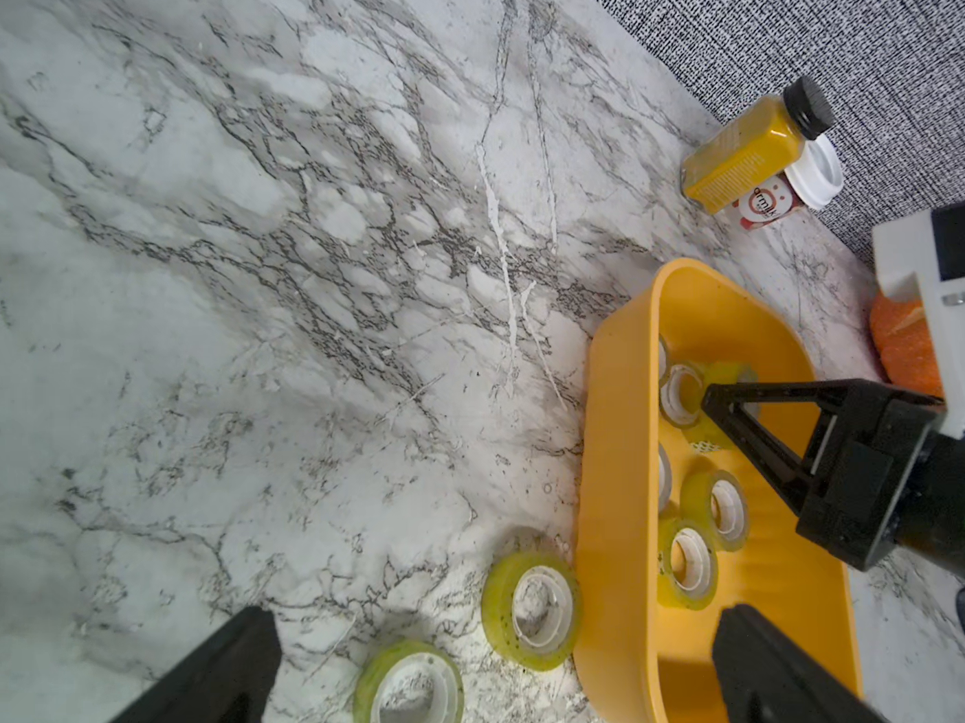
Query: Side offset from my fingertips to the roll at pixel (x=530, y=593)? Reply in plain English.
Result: Compared with the fingertips, the roll at pixel (x=530, y=593) sits off to the side by 0.021 meters right.
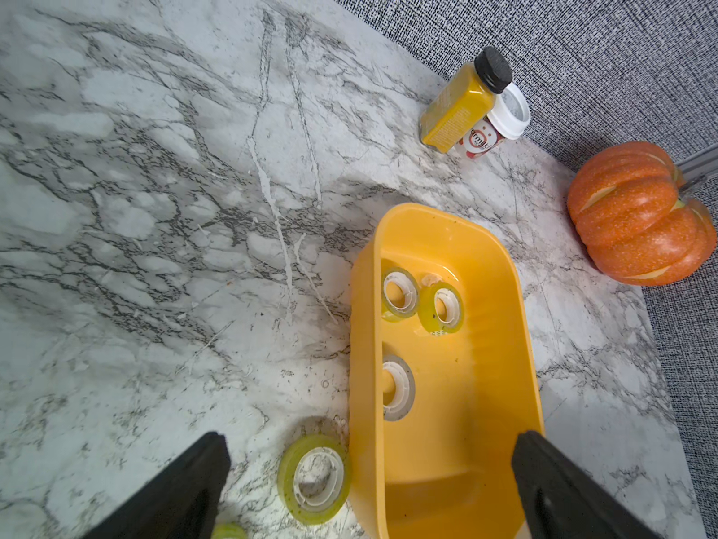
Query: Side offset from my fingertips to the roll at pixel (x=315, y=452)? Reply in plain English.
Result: Compared with the fingertips, the roll at pixel (x=315, y=452) sits off to the side by 0.033 meters left.
